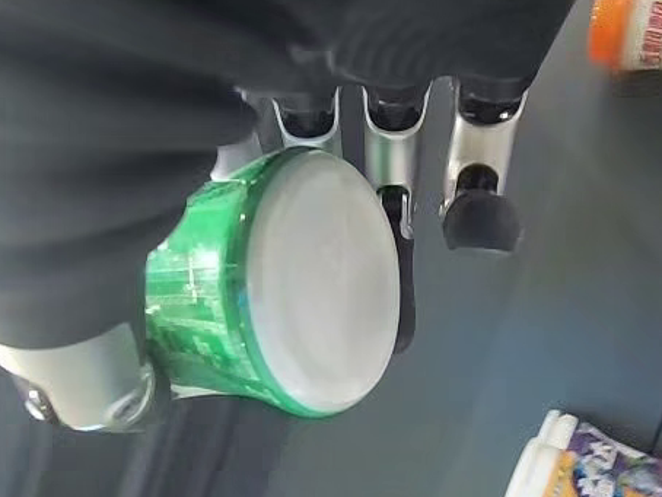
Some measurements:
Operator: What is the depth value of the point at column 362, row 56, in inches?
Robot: 2.9 in
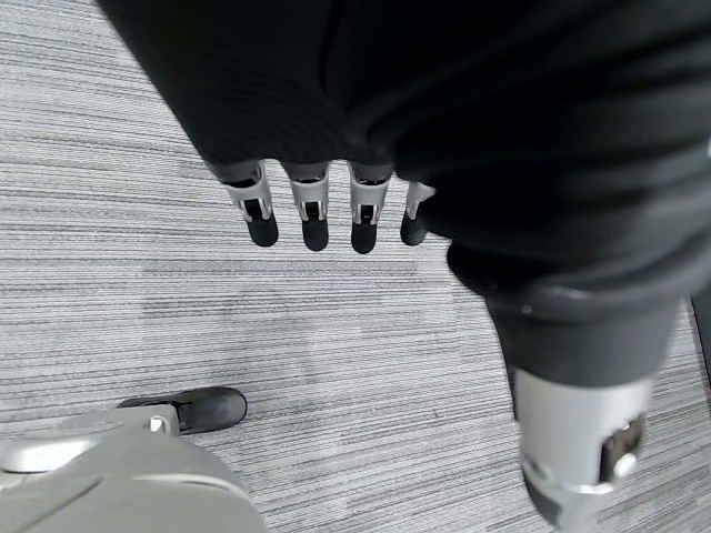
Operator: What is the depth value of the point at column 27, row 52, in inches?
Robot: 21.1 in
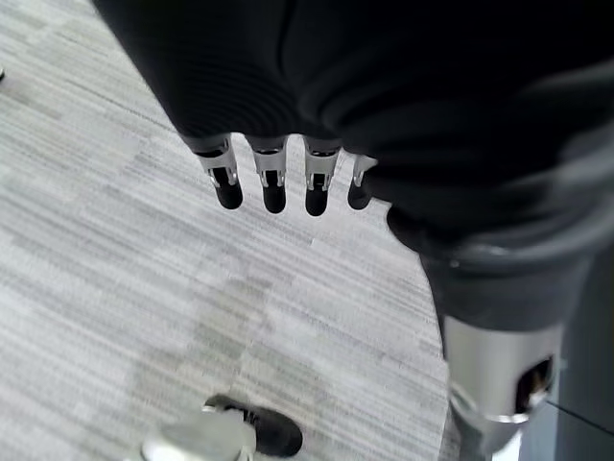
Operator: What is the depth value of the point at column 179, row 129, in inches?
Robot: 4.0 in
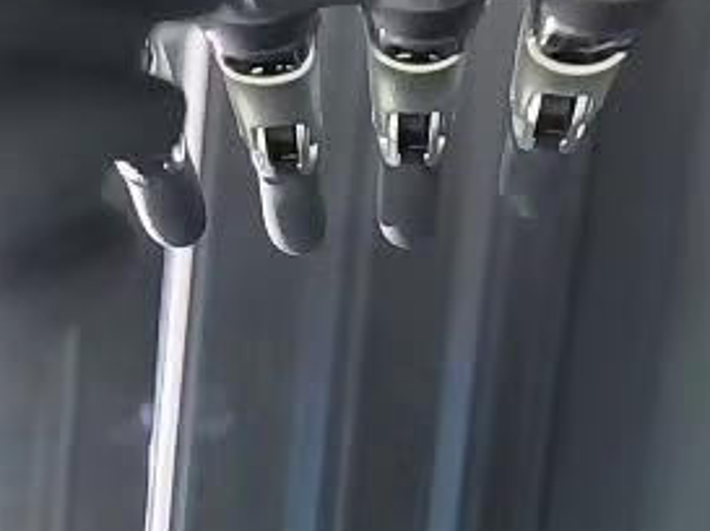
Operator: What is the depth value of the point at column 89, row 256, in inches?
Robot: 2.5 in
